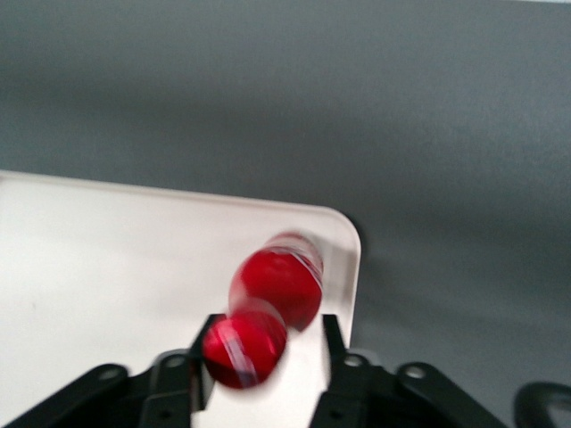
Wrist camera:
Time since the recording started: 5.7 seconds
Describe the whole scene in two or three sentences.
A black two-fingered gripper reaches over a pale, round-cornered tray on a grey surface. Two shiny red rounded shapes, blurred and touching each other, are at the gripper's fingers.

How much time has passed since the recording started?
5.7 seconds have passed since the recording started.

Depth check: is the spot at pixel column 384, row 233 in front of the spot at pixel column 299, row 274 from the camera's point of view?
No.

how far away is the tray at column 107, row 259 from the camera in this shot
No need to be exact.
Roughly 33 centimetres.

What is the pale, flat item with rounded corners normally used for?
It is normally used for holding or carrying things.

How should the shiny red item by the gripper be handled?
Grip it gently but securely, since its smooth, rounded surface could slip or roll.

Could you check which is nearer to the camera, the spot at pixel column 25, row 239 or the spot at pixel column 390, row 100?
The spot at pixel column 390, row 100.

